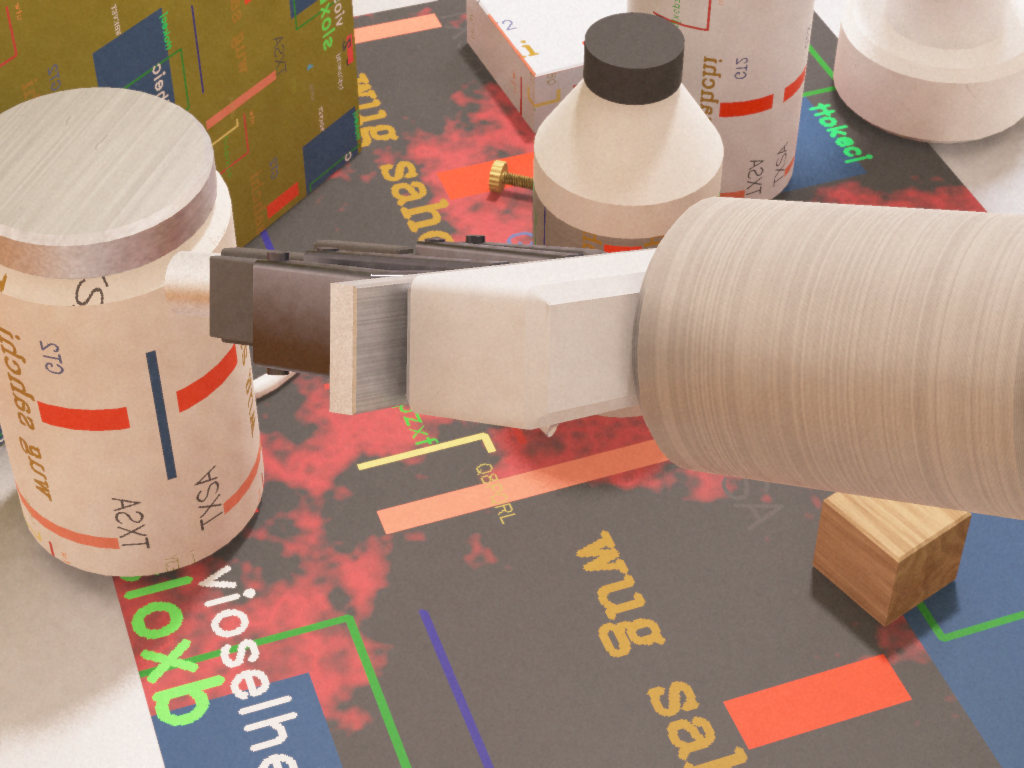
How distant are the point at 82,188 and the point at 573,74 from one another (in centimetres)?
27.9

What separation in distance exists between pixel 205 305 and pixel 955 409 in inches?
7.17

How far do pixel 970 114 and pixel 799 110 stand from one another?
3.08 inches

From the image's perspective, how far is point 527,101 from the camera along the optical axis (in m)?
0.754

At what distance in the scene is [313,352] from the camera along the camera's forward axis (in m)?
0.370

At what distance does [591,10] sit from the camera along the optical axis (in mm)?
771

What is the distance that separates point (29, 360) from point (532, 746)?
17.7 centimetres

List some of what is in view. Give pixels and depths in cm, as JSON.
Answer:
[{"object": "jar", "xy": [106, 341], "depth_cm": 51.9}]

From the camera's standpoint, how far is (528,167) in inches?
29.22

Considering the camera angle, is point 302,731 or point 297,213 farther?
point 297,213

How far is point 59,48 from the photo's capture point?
0.580m

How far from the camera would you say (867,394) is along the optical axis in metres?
0.319

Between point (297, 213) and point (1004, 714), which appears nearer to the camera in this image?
point (1004, 714)

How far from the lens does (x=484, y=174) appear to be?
739 millimetres

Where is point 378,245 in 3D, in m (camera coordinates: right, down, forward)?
(-0.029, -0.030, 0.425)

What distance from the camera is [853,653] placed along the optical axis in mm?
572

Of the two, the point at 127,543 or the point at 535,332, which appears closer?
the point at 535,332

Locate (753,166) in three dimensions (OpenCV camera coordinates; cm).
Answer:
(8.8, -7.9, 70.1)
